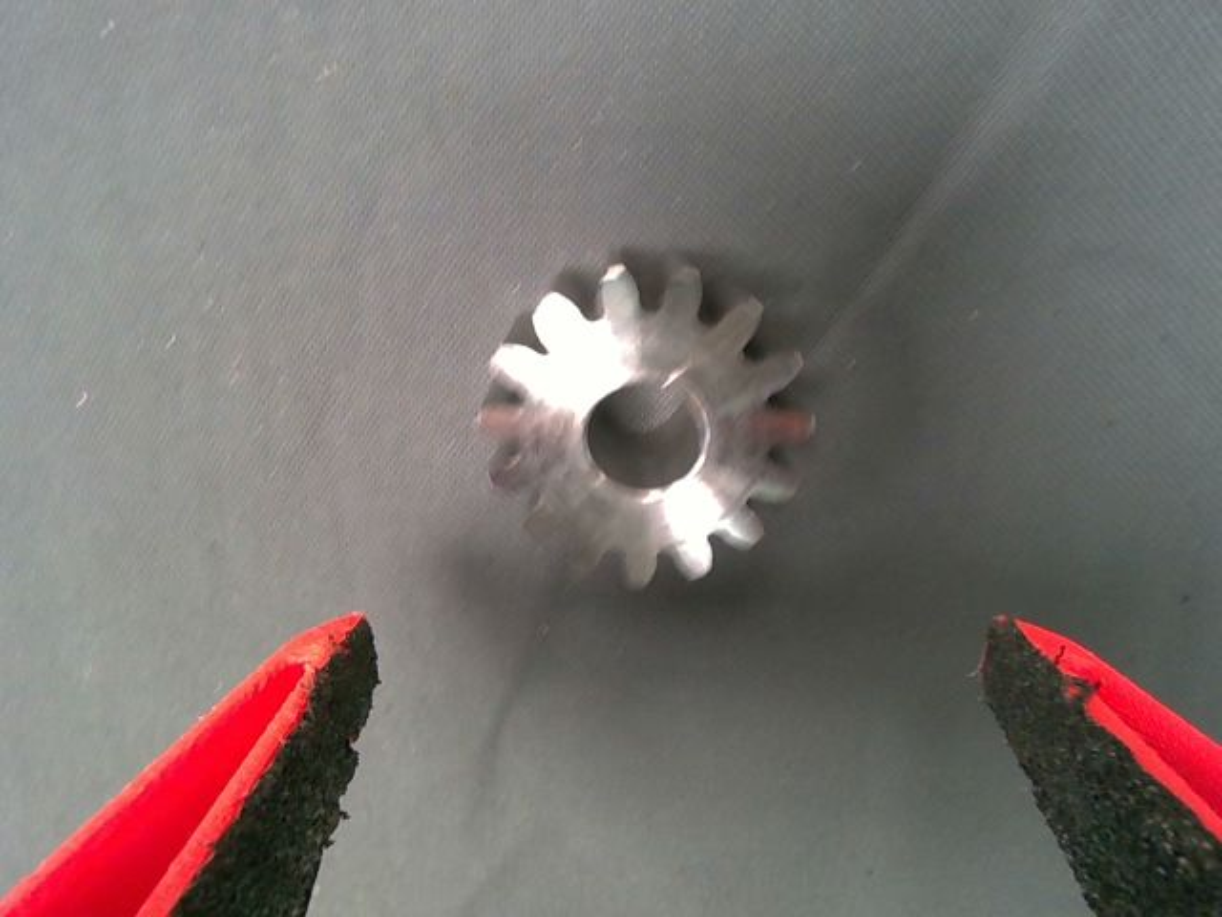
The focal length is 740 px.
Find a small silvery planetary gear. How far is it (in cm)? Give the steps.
Pixel: (592, 514)
Opposite edges: (553, 543), (733, 305)
Size in the image = √((733 − 553)² + (543 − 305)²) = 298 px
Actual size ≈ 4.4 cm
Depth = focal length × actual size ÷ size in the image = 740 × 4.4 ÷ 298 = 10.9 cm
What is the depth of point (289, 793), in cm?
7.3
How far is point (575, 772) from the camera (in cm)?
14.3
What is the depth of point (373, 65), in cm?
9.7
